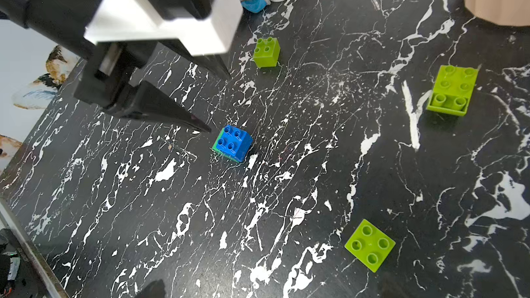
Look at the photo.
The lateral and vertical move bringing the gripper in line with the lime brick at (267, 52) is 0.012 meters to the left and 0.082 meters up.
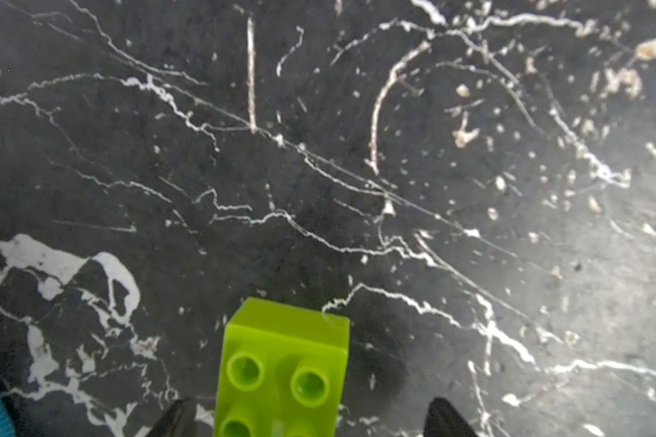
The lateral and vertical move bringing the gripper in line with the lime-green brick at (282, 386) is 0.008 meters to the left and 0.012 meters up.
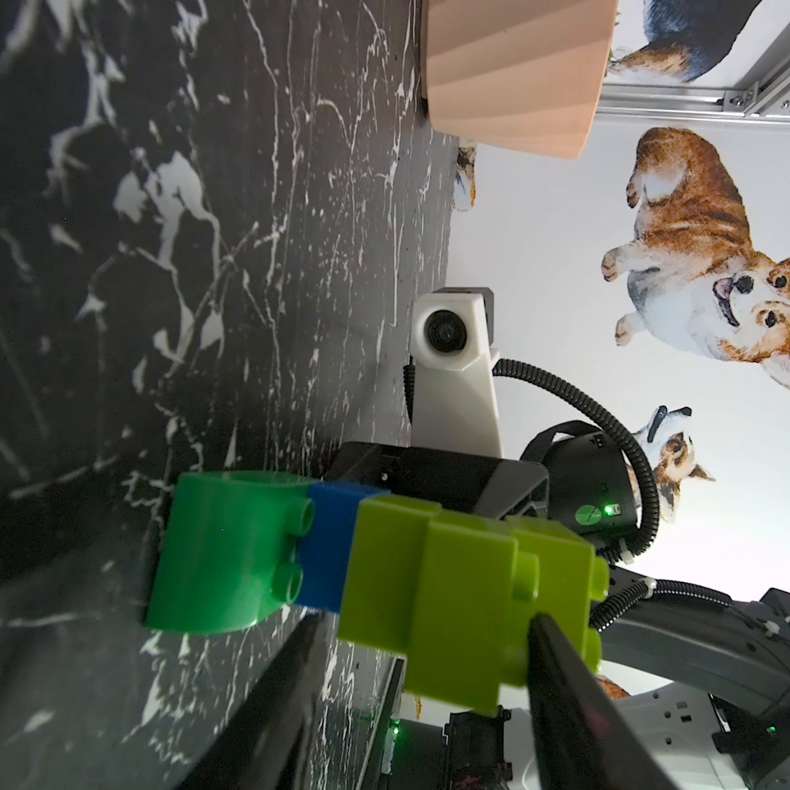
The lateral and vertical move bringing the gripper in line with the blue brick at (334, 547) is 0.025 meters to the left and 0.002 meters up.
